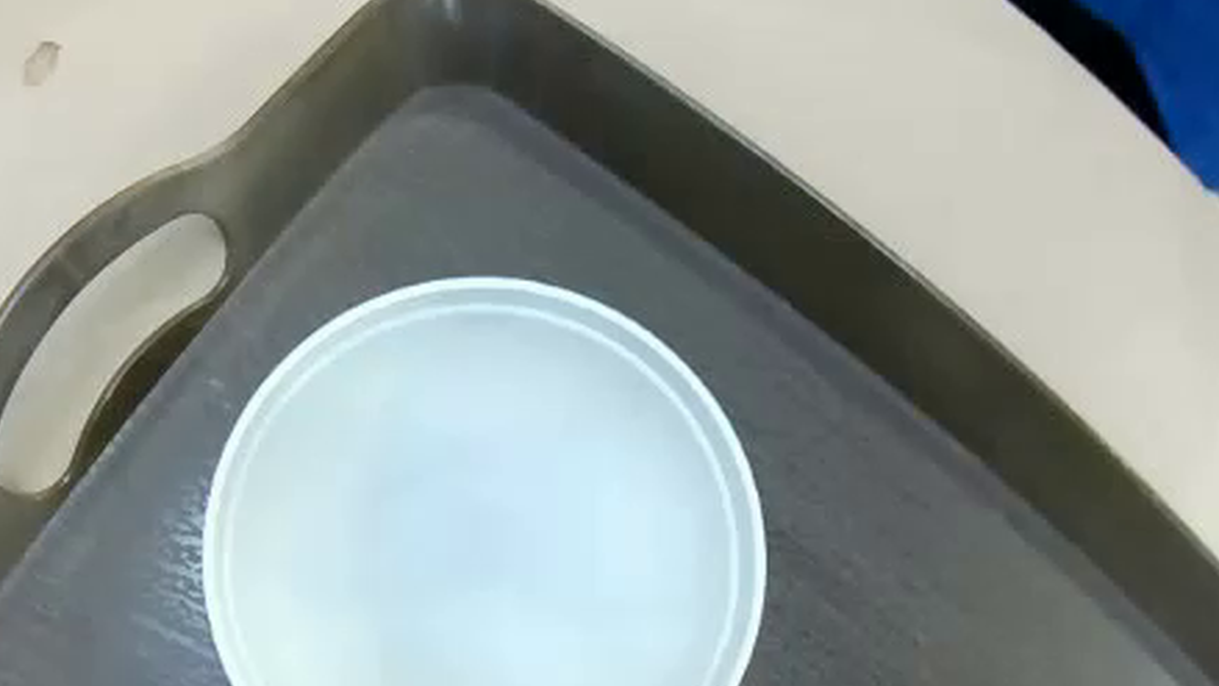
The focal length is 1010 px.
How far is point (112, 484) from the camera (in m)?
0.242
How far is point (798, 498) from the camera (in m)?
0.266
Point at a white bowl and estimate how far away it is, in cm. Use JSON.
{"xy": [484, 554], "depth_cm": 24.2}
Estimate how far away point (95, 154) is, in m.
0.259
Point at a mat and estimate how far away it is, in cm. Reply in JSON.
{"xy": [987, 606], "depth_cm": 27.0}
